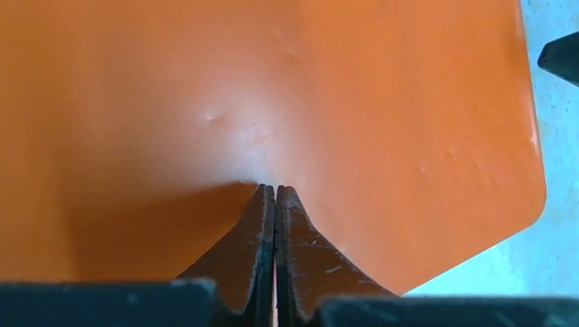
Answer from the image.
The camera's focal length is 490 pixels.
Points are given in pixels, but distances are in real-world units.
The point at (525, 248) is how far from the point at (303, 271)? 32 cm
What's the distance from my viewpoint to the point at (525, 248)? 36 cm
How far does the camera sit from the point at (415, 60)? 18 cm
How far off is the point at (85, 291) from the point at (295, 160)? 12 cm
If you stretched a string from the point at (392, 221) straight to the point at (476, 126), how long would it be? 6 cm
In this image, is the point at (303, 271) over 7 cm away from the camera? Yes
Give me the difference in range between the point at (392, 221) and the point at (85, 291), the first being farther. 14 cm
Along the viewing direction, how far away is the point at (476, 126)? 20 cm
